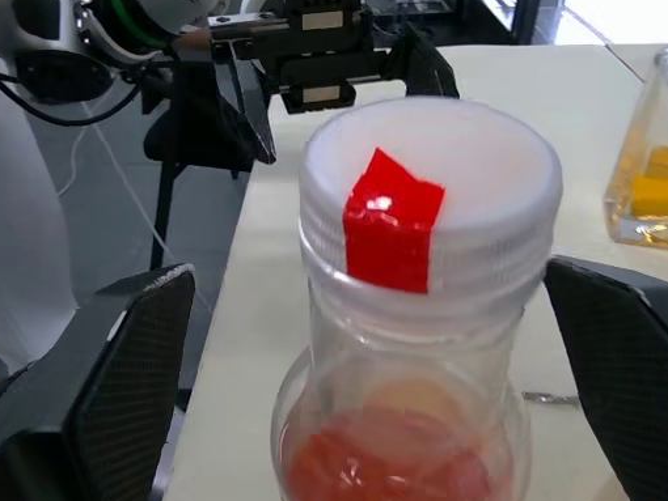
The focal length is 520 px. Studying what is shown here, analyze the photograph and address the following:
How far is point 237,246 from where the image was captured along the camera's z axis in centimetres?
34.6

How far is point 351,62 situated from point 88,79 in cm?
21.2

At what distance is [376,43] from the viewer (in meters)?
0.261

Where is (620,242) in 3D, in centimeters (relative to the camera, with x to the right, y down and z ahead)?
(19.5, -0.6, 35.4)

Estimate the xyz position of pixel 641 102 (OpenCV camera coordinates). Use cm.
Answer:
(19.4, -9.4, 32.5)

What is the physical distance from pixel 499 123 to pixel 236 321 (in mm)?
238

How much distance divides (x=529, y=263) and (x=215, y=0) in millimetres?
309

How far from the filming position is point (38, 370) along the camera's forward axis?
6.2 cm

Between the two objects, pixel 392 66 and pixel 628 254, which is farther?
pixel 628 254

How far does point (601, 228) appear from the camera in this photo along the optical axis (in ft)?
1.200

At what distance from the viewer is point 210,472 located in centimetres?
23.3

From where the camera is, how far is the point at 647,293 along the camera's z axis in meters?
0.073

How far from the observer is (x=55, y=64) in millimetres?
342

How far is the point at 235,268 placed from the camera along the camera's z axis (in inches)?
13.03

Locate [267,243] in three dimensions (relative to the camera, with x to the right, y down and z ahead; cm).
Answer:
(-4.5, -0.5, 35.0)

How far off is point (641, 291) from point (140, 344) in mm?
71

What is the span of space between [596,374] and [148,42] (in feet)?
1.160

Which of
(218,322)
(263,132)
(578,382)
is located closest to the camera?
(578,382)

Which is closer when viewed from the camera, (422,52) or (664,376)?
(664,376)

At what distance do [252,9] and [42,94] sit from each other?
193mm

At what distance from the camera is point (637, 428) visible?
0.073 meters

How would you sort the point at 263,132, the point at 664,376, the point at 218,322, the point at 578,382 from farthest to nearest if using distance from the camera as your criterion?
the point at 218,322, the point at 263,132, the point at 578,382, the point at 664,376
